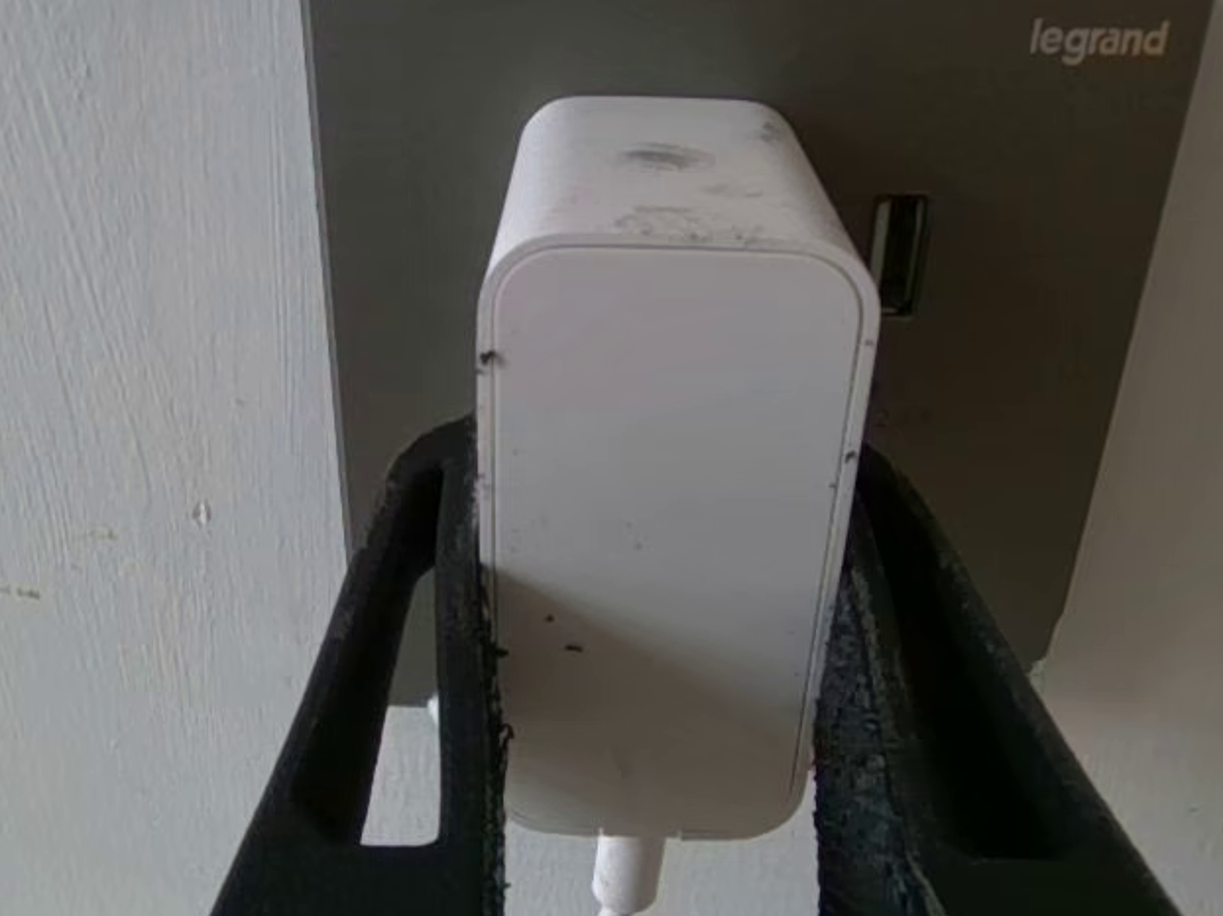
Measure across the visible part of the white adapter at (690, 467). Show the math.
Physical size ≈ 2.9 cm
Opposite edges: (477, 464), (853, 471)
Size in the image = √((853 - 477)² + (471 - 464)²) = 376 px
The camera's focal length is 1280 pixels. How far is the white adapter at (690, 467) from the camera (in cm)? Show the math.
Depth = focal length · physical size / size in the image = 1280 · 2.9 / 376 = 9.9 cm
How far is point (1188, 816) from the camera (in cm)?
18.1
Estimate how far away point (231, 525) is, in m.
0.167
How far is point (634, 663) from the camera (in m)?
0.110
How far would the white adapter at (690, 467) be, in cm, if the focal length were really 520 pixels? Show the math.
Depth = focal length · physical size / size in the image = 520 · 2.9 / 376 = 4.0 cm
